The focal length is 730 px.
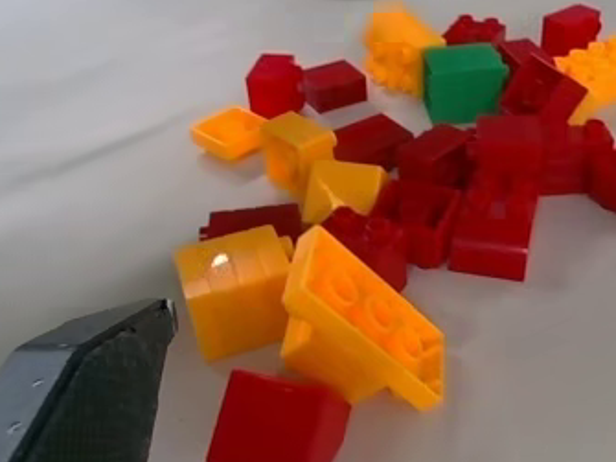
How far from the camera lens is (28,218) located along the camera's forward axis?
353 millimetres

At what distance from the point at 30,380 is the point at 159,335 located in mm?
25

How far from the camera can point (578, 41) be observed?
0.41 metres

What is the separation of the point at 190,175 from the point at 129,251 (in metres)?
0.06

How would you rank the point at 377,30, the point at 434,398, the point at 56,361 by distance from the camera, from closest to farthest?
the point at 56,361
the point at 434,398
the point at 377,30

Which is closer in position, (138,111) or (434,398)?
(434,398)

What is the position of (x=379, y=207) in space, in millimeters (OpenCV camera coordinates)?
(30, -10, 298)

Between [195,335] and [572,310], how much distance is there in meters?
0.14

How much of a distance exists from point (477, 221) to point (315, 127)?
0.288 feet

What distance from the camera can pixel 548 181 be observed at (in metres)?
0.31

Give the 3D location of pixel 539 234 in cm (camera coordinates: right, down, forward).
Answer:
(9.7, 0.1, 29.8)

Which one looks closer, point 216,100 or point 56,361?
point 56,361

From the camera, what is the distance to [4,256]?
33.0 cm

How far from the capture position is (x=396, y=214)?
0.30 meters

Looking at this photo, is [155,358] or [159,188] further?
[159,188]

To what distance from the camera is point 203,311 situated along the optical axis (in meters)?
0.25

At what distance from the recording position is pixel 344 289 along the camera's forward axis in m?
0.22

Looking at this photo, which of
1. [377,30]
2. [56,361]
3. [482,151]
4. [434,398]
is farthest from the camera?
[377,30]

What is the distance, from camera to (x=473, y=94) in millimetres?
372

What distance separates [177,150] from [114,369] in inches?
12.43

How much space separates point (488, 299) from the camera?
0.883ft

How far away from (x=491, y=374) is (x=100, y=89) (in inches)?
12.51

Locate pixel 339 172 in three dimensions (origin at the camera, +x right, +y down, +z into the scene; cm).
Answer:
(1.3, -2.4, 30.2)
